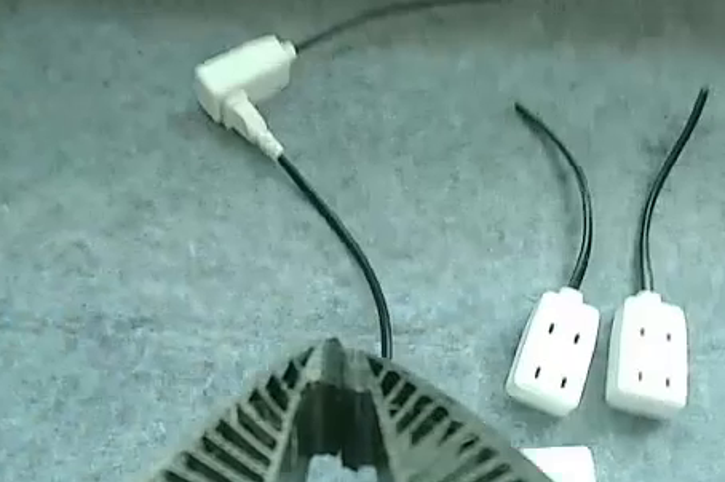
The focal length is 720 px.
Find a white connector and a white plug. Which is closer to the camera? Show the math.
White connector: pixel (246, 74), depth: about 37.1 cm
White plug: pixel (551, 364), depth: about 31.4 cm
Compare the depths: 31.4 < 37.1
Answer: white plug
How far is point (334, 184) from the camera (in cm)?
37.4
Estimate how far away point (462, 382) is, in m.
0.328
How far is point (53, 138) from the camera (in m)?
0.379
